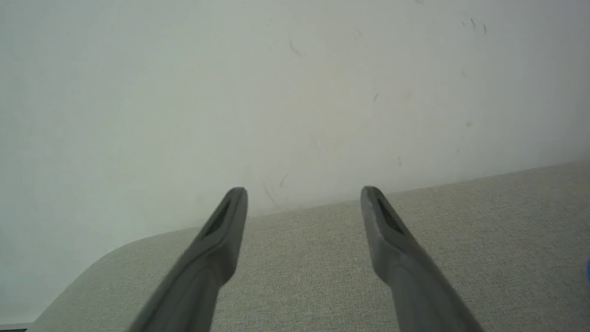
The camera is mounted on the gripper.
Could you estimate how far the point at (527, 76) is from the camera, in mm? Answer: The distance from the camera to the point at (527, 76) is 448mm.
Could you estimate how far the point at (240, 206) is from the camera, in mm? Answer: The distance from the camera to the point at (240, 206) is 100mm.
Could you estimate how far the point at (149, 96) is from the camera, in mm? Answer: The distance from the camera to the point at (149, 96) is 503mm.
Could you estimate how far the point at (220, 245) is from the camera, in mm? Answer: The distance from the camera to the point at (220, 245) is 84mm.
